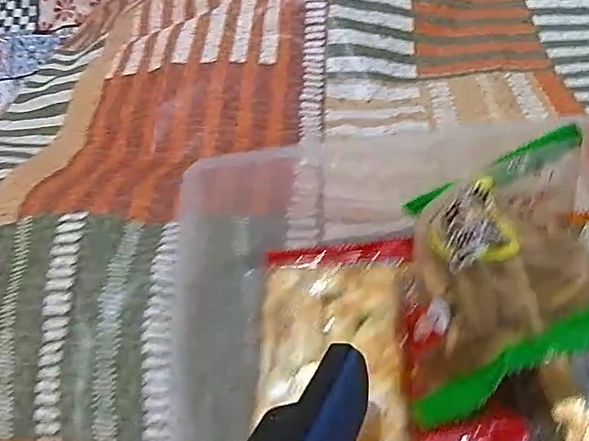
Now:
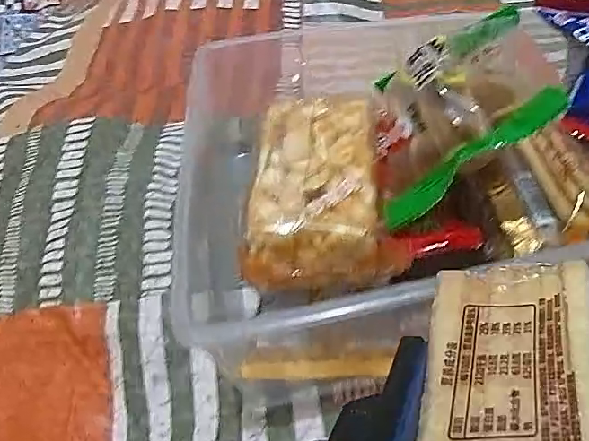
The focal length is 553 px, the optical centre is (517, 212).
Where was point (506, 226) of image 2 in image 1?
[557, 411]
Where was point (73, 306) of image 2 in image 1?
out of view
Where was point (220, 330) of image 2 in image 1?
out of view
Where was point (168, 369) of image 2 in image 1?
out of view
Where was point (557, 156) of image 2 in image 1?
out of view
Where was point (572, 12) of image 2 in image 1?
out of view
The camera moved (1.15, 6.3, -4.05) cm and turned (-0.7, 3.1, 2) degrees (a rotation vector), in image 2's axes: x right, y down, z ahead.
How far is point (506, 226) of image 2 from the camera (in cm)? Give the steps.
In image 1: (557, 411)
Lens distortion: too large to triangulate
Depth ≈ 23.1 cm
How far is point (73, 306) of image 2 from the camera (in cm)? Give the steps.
In image 1: out of view, so can't triangulate
Depth ≈ 19.8 cm
